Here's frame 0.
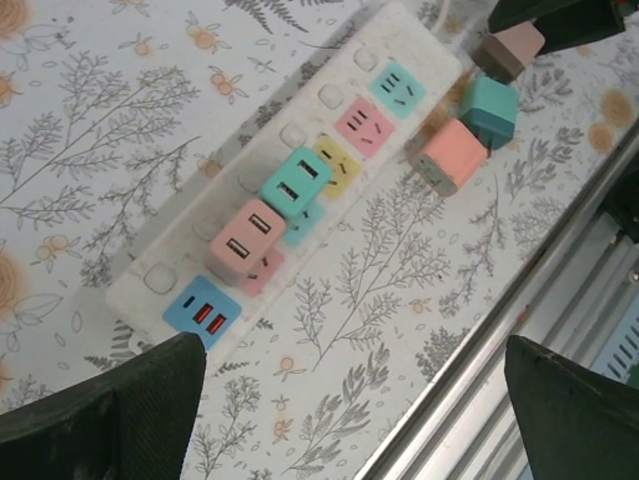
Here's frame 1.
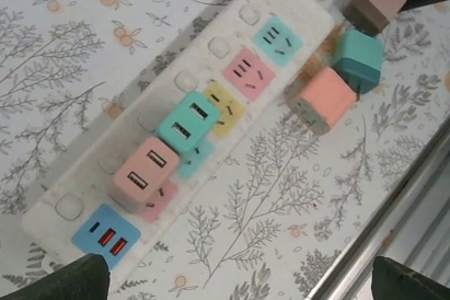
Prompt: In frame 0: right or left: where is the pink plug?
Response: right

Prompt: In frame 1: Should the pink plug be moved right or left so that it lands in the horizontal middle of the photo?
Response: left

